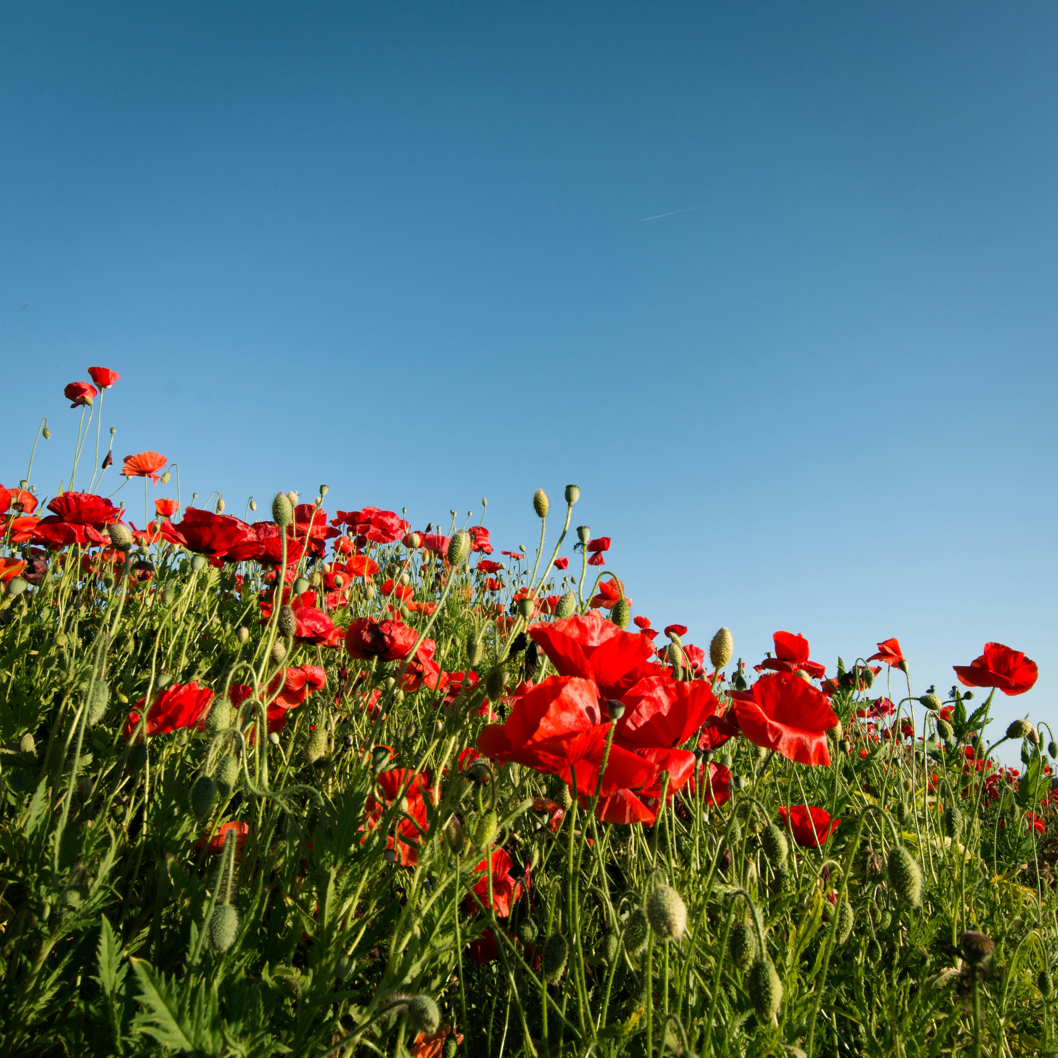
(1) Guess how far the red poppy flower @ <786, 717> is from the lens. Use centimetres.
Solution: 46.4
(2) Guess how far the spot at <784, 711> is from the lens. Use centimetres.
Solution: 46.5
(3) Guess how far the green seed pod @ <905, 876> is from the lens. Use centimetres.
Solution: 41.3
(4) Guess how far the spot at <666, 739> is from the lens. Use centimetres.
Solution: 40.8
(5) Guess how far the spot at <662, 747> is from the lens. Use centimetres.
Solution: 41.0
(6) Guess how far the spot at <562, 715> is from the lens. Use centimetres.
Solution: 36.8
